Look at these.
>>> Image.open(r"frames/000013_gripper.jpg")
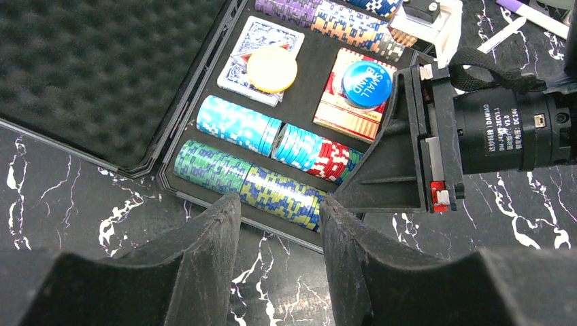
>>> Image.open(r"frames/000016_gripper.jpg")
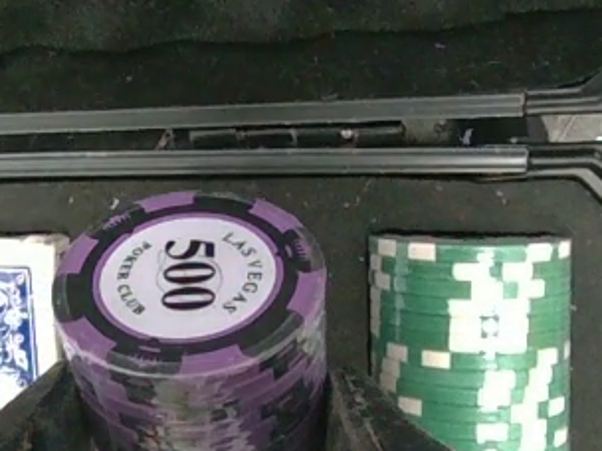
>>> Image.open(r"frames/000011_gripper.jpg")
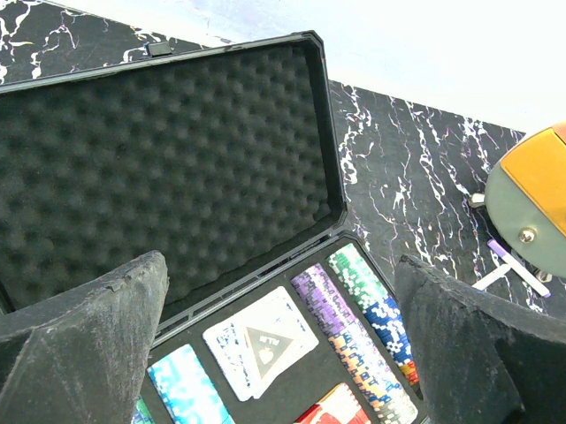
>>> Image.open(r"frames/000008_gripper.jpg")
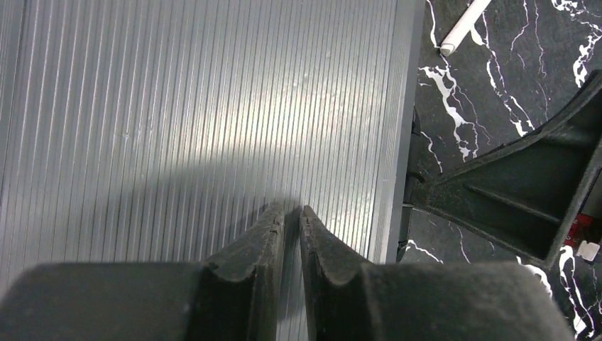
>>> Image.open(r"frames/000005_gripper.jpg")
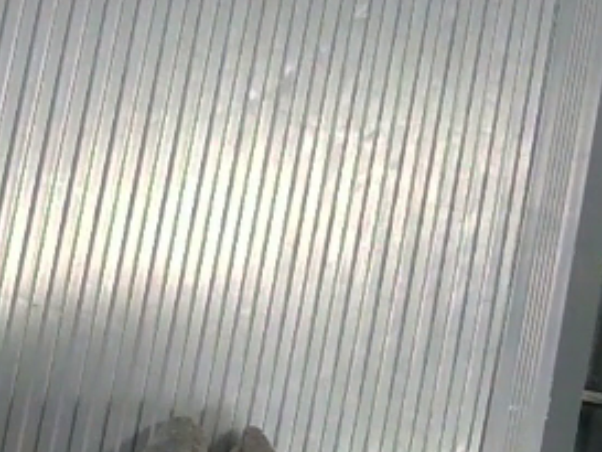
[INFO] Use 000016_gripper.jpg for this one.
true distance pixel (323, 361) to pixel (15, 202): 3.4 in
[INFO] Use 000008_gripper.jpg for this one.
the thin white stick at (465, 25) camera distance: 10.7 in
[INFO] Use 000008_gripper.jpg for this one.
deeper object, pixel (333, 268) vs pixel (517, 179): Pixel (517, 179)
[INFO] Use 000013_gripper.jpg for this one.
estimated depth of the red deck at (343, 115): 11.8 in
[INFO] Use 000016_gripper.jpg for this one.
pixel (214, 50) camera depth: 7.1 in
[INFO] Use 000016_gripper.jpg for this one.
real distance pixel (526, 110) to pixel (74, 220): 3.7 in
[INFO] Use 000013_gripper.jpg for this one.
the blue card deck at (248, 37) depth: 12.4 in
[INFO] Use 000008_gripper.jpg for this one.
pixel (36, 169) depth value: 5.0 in
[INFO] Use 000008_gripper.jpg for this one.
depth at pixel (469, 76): 11.0 in
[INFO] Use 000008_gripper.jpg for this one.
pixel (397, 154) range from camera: 6.3 in
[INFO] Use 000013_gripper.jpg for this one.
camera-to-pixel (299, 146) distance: 11.1 in
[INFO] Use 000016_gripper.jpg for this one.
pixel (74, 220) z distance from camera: 7.1 in
